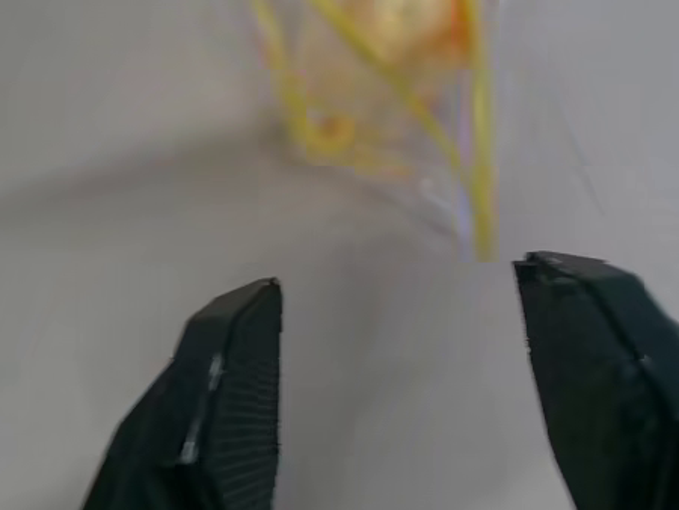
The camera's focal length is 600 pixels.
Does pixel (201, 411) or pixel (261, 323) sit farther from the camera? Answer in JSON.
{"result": "pixel (261, 323)"}
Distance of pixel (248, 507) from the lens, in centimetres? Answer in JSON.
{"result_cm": 7}
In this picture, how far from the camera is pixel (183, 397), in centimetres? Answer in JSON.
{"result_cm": 7}
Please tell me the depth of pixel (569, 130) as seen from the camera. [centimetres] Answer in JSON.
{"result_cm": 24}
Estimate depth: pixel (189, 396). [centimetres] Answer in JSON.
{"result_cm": 7}
